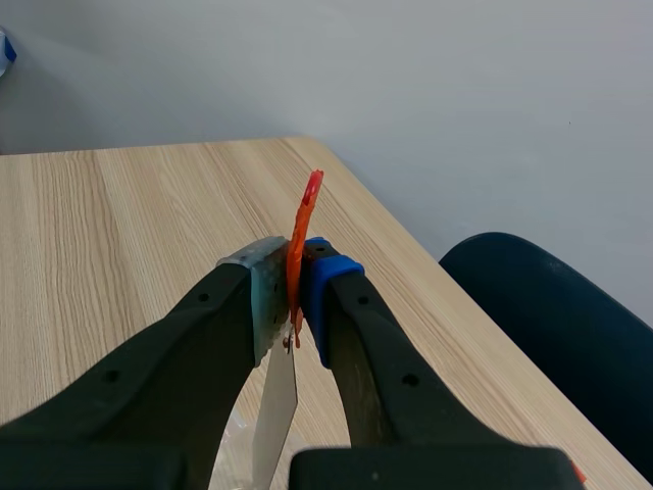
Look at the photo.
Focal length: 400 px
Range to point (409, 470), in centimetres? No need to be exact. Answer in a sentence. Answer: The camera is 4 cm from point (409, 470).
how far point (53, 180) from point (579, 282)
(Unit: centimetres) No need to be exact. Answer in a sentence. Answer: I get 70 cm.
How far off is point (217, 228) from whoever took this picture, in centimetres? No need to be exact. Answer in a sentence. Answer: Its depth is about 53 cm.
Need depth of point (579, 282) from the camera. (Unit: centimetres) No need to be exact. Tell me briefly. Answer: About 50 cm from the camera.
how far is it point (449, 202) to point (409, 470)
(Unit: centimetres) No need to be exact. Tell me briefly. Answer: approx 84 cm
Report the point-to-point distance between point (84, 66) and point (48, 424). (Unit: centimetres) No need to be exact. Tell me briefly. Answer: approx 85 cm
